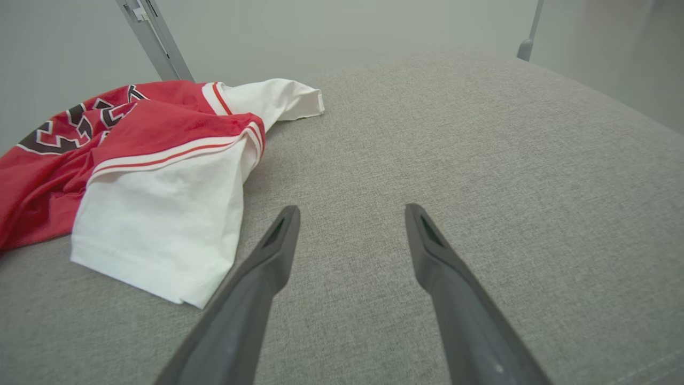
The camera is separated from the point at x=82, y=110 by 279 mm.
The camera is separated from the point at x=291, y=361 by 141 mm.
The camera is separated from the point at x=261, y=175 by 233 mm.
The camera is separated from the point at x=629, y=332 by 132 mm.
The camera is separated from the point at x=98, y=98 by 289 mm.
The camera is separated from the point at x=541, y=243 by 166 mm.
